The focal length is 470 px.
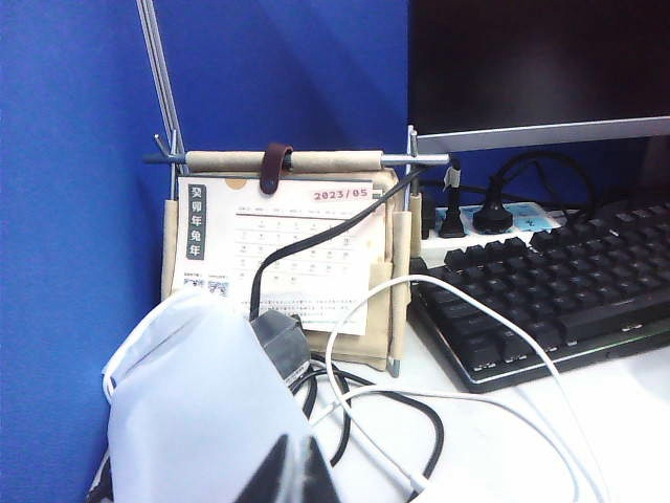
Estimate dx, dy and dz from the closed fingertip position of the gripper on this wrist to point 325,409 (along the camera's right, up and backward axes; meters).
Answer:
(-0.003, -0.068, -0.228)

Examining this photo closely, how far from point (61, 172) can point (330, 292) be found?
0.190 m

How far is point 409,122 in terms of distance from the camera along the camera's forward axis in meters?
0.388

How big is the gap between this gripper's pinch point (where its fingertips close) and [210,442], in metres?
0.163

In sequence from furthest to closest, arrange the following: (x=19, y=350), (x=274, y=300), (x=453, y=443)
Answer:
(x=274, y=300) > (x=453, y=443) > (x=19, y=350)

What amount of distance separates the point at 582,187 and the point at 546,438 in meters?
0.371

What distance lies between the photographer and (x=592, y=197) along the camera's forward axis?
546 millimetres

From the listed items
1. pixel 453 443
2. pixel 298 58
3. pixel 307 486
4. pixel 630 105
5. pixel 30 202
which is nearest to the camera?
pixel 307 486

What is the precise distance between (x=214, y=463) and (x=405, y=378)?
160 mm

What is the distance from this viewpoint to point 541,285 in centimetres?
37.7

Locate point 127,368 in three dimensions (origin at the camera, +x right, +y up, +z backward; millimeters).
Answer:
(-144, -77, -317)

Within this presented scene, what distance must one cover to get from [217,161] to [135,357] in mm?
156

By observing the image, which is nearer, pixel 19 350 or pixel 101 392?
pixel 19 350

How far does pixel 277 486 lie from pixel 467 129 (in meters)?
0.363

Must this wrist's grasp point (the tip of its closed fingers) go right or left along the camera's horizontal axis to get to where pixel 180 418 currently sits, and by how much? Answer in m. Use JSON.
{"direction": "left", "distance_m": 0.078}

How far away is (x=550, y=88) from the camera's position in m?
0.383

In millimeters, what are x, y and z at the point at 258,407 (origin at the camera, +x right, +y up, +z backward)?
(-45, -81, -250)

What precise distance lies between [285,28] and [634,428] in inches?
17.99

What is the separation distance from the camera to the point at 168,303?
33.4cm

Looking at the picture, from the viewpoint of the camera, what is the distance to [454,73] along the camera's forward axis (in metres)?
0.373

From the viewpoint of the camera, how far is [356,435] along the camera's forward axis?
0.304 m

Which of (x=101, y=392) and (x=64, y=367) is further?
(x=101, y=392)

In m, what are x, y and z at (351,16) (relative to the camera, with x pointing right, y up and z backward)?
(0.007, 0.240, -0.486)

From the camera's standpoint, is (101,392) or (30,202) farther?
(101,392)

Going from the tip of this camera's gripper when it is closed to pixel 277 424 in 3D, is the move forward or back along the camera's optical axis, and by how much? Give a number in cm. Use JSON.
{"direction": "forward", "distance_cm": 14.1}

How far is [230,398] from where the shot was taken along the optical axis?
0.259 metres

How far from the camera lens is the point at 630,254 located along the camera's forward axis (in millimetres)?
402
